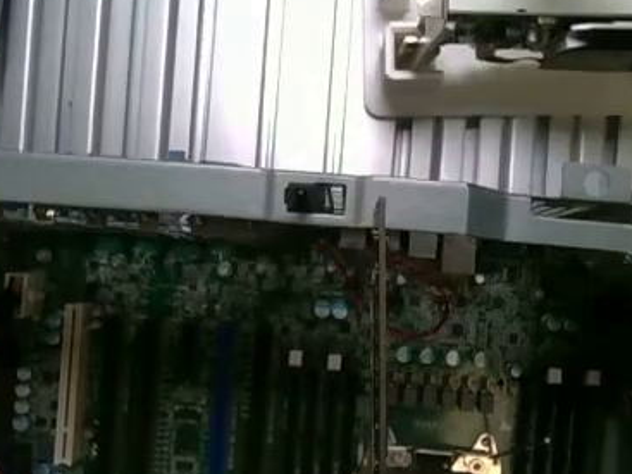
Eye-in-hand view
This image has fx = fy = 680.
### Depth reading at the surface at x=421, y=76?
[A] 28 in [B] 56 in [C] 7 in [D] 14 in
[D] 14 in

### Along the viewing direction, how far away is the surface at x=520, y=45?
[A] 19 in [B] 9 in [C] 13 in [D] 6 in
[C] 13 in

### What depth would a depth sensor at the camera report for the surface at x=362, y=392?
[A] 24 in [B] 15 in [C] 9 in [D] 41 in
[B] 15 in

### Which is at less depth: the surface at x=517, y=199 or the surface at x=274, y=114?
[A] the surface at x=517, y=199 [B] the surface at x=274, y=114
[A] the surface at x=517, y=199

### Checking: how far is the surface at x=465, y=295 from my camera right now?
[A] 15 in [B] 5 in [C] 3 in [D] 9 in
[A] 15 in

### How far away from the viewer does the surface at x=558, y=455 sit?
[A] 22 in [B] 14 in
[B] 14 in

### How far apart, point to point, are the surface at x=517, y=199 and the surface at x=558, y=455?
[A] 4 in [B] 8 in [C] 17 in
[B] 8 in

